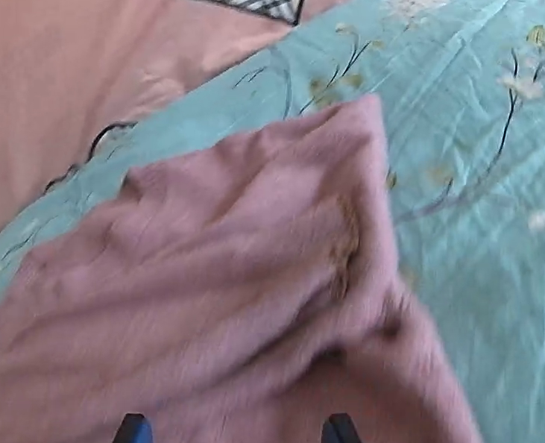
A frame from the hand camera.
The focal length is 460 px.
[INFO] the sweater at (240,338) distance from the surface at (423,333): 0.090 meters
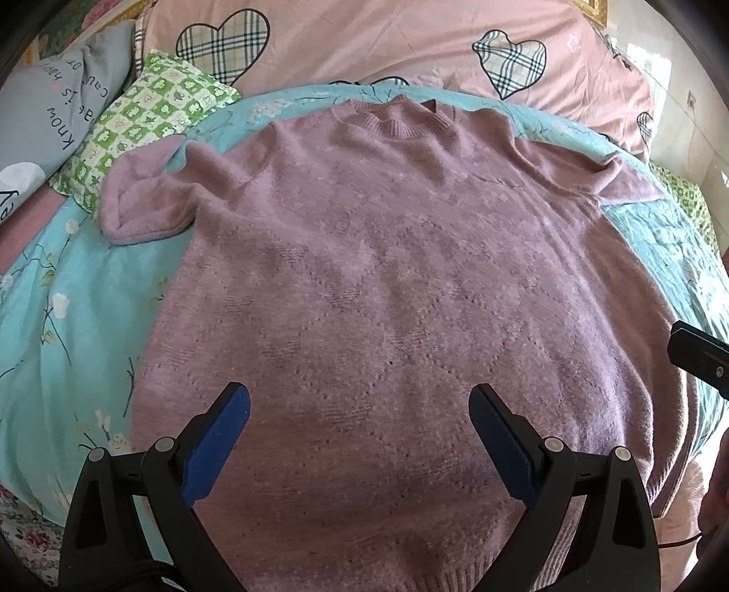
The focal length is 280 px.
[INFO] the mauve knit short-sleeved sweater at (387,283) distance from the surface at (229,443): 0.142 meters
